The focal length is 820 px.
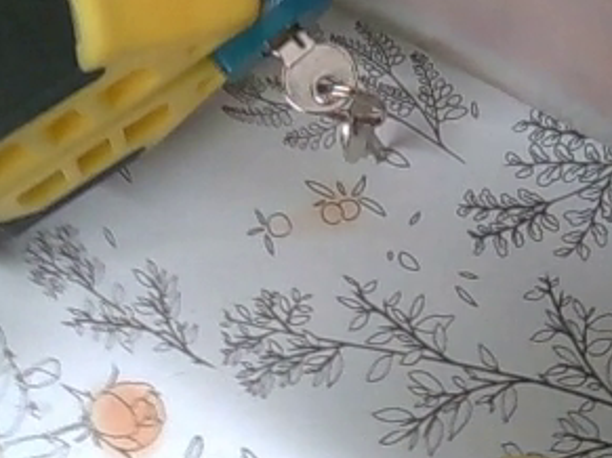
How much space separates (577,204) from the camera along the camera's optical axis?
0.178 metres

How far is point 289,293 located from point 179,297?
27 mm

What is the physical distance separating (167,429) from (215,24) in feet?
0.320

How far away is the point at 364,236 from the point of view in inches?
7.38

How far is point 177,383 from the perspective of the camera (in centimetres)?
19.1

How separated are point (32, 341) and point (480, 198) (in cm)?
11.3

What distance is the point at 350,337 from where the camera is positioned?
18.4 cm

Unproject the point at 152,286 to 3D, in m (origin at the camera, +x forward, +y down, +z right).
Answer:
(0.197, 0.014, -0.037)

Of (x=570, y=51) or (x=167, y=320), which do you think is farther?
(x=167, y=320)

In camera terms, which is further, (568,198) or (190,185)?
(190,185)

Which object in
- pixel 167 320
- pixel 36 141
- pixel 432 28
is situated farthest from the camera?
pixel 167 320

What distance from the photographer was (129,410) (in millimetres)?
192

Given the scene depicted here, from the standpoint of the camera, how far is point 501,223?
0.594 ft

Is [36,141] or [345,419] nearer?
[36,141]

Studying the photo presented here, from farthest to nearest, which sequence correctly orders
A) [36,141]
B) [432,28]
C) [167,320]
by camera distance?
[167,320], [432,28], [36,141]

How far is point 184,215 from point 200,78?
5.4 centimetres

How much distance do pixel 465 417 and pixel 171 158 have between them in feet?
0.298

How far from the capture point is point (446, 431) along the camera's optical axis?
0.175 meters

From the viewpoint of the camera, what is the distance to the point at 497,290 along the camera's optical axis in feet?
0.586

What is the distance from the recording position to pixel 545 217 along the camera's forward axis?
0.588 ft

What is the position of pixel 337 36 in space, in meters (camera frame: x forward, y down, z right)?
(0.198, -0.046, 0.007)

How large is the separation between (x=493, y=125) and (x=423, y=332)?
0.157 ft

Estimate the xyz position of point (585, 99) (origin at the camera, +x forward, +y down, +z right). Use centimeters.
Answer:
(16.0, -2.4, 5.2)
